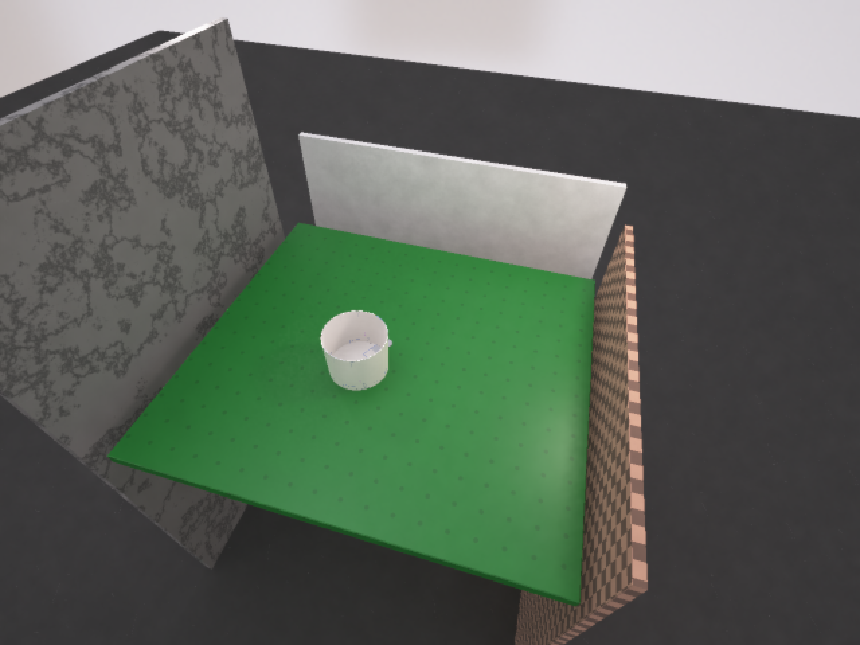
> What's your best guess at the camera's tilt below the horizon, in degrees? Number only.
47
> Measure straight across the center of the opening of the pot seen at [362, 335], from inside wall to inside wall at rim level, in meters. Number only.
0.143
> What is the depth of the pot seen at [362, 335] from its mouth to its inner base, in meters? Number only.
0.102
